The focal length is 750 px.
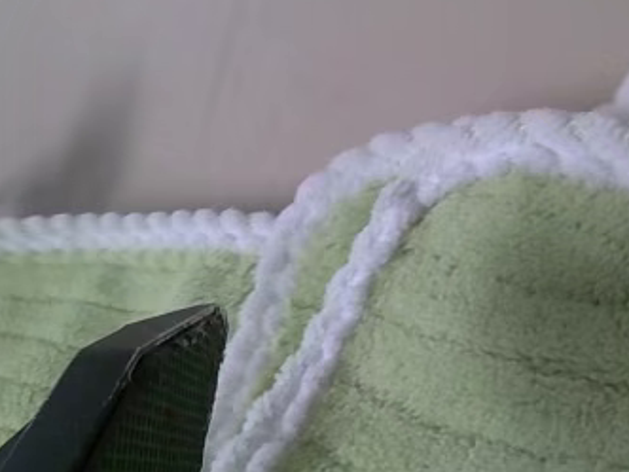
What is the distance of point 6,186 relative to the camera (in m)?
0.300

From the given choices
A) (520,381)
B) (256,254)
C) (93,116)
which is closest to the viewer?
(520,381)

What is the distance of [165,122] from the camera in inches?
9.26

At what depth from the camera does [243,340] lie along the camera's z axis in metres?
0.138

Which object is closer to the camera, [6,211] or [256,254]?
[256,254]

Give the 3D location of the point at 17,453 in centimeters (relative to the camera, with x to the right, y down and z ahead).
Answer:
(-2.4, 1.8, 6.5)

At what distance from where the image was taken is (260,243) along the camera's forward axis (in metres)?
0.150

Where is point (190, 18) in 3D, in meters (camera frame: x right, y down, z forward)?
(-0.038, -0.068, 0.243)

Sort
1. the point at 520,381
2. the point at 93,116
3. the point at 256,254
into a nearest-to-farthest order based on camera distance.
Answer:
the point at 520,381
the point at 256,254
the point at 93,116

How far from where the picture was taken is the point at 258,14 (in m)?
0.217

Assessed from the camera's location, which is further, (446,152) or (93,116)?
(93,116)

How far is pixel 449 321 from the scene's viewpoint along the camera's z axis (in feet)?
0.352

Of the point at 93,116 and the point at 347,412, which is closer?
the point at 347,412

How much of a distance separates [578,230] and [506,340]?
0.061ft

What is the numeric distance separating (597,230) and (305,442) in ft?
0.181

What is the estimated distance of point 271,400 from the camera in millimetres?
124

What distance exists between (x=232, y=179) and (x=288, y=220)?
70 mm

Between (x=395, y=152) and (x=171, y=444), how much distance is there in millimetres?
64

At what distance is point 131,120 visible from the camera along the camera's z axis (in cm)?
25.0

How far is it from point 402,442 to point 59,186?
19.7cm

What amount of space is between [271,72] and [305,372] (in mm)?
107

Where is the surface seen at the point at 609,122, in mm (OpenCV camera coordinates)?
(43, -17, 106)

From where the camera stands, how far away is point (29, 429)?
0.220 feet
